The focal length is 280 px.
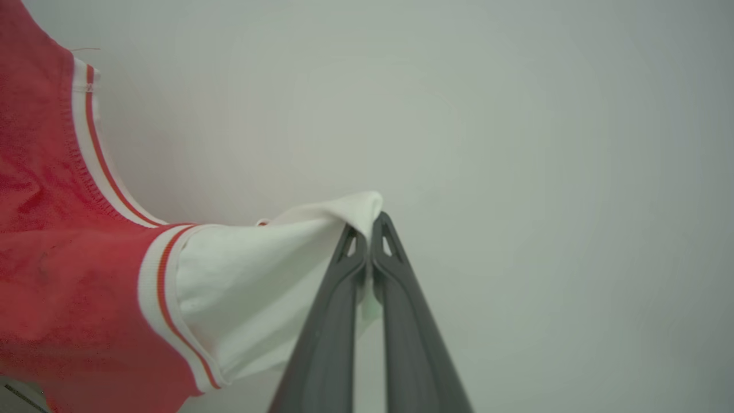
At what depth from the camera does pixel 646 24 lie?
255 mm

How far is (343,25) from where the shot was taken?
0.273 metres

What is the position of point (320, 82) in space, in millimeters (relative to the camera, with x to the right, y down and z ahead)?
(-45, -120, 284)

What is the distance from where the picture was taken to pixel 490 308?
33.6 centimetres

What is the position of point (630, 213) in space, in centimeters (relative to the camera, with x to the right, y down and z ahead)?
(28.9, 1.3, 29.5)

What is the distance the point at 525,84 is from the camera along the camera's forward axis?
0.277 m

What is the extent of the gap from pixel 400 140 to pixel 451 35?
0.111 meters

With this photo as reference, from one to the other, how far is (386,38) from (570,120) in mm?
204

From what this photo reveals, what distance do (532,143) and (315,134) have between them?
0.742 ft

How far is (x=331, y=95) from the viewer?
11.25 inches

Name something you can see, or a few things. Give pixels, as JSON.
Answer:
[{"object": "garment", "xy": [63, 275]}]

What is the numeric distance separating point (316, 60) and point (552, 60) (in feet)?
0.762

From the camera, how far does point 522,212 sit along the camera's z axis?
307 mm

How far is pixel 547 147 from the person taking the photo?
0.290m

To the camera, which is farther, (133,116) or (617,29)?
(133,116)

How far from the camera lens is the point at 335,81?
28.3 cm
